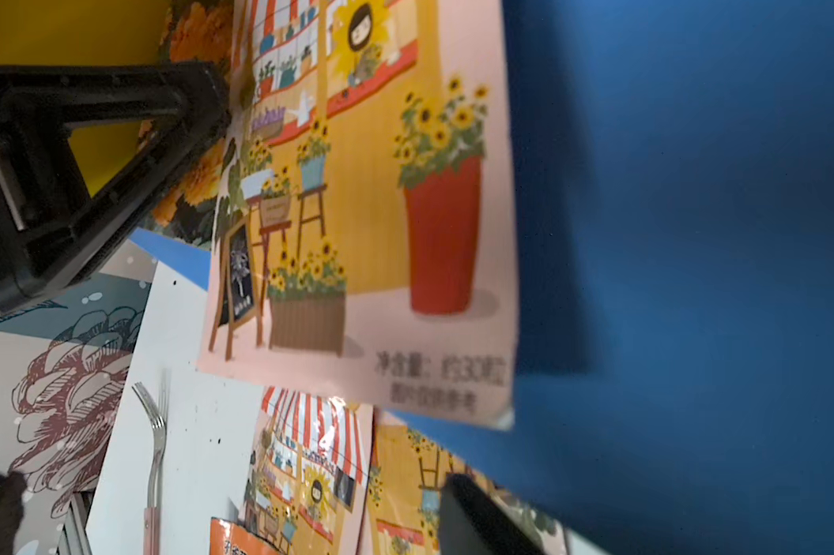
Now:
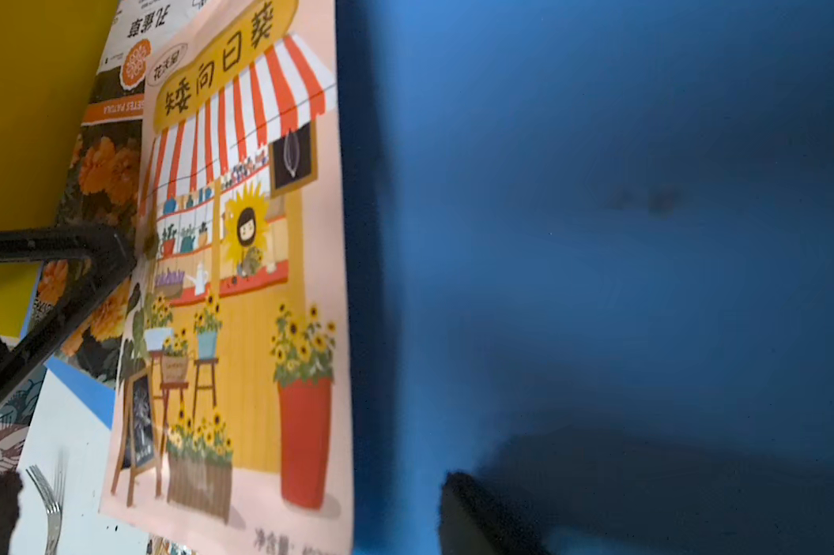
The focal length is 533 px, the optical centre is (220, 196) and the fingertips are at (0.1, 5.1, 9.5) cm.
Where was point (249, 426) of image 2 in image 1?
[366, 245]
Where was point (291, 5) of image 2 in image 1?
out of view
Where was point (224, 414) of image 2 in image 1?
[334, 242]
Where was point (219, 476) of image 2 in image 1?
[330, 308]
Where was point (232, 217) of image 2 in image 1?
[342, 25]
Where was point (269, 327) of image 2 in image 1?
[392, 126]
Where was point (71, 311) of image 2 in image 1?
[160, 154]
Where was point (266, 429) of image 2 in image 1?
[388, 243]
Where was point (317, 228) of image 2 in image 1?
out of view
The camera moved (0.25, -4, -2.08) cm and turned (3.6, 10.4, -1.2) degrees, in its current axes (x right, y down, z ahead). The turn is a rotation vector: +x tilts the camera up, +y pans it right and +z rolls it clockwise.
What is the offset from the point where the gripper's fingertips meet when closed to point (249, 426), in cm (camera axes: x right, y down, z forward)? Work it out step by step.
Match in image 1: (366, 245)
Lens distortion: small, but non-square pixels can throw off triangulation
Depth ≈ 13.1 cm
Right of the camera ≈ 0.7 cm
Down from the camera ≈ 5.3 cm
Offset = (right, down, depth) - fingertips = (0.7, 5.3, 13.1) - (0.1, 5.1, 9.5) = (0.6, 0.2, 3.6) cm
If I closed now, would that point be between the fingertips? no
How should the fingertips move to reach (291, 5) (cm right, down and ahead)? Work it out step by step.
Match in image 1: out of view, so can't triangulate
Depth ≈ 15.9 cm
Right of the camera ≈ 2.1 cm
Down from the camera ≈ -5.3 cm
Offset = (right, down, depth) - fingertips = (2.1, -5.3, 15.9) - (0.1, 5.1, 9.5) = (2.0, -10.4, 6.4) cm
If I closed now, would that point be between the fingertips? no
